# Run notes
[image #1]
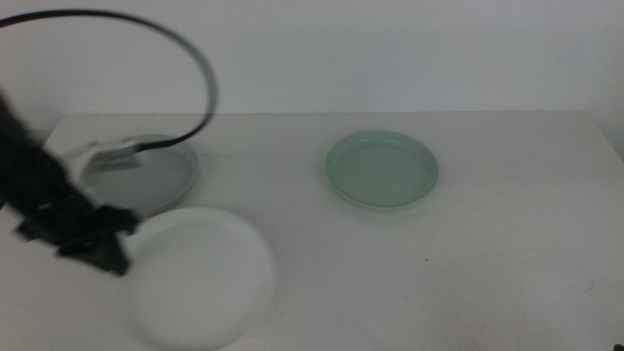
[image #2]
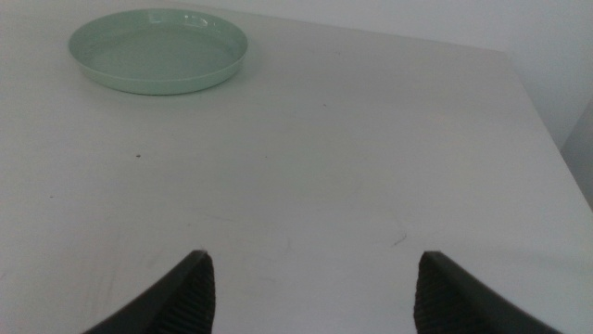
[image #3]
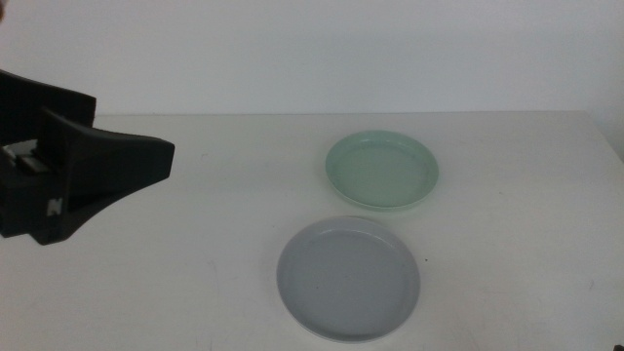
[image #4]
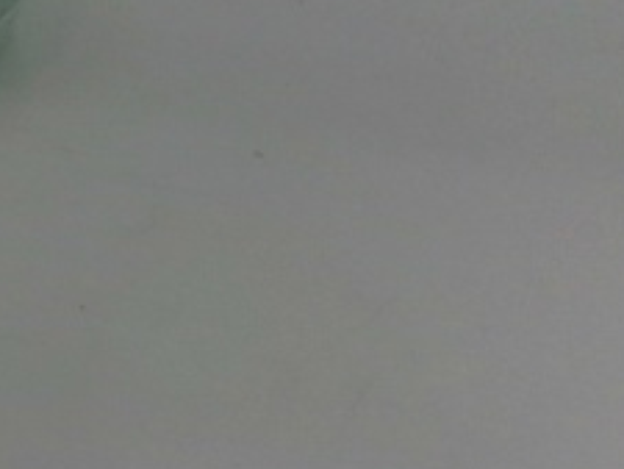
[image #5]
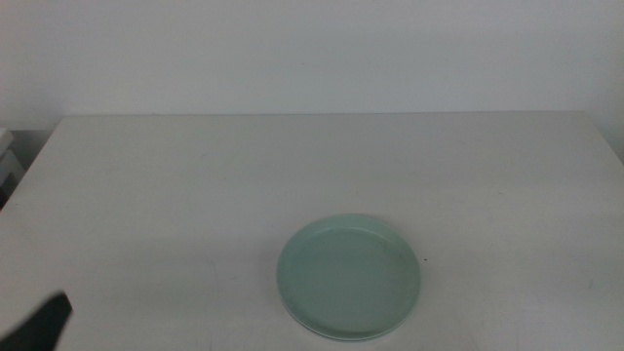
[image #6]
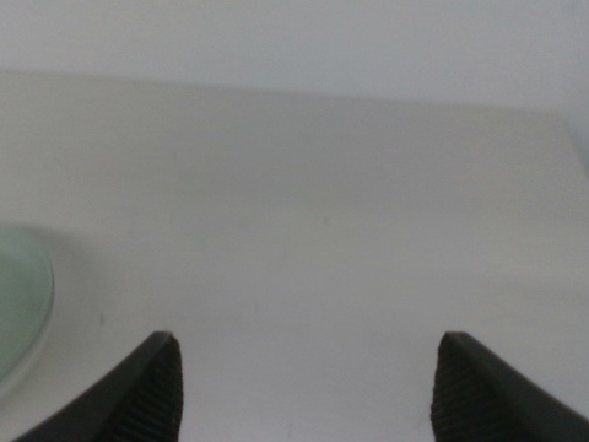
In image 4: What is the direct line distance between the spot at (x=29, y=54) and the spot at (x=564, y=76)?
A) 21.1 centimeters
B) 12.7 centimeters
A
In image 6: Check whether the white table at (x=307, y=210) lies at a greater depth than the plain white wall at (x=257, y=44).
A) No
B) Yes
A
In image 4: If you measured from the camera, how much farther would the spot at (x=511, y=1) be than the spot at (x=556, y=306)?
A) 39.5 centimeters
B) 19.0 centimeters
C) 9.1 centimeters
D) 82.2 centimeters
B
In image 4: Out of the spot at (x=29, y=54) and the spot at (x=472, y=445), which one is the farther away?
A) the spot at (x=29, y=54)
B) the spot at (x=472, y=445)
A
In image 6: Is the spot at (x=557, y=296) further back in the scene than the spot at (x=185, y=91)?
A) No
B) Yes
A
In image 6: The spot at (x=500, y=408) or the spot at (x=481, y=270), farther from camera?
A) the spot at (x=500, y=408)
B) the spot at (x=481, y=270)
B
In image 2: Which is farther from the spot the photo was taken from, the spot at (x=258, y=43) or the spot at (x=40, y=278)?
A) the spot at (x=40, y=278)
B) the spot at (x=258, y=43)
B
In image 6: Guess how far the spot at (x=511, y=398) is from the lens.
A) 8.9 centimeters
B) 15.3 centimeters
A
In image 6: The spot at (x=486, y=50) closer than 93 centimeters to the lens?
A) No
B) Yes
B
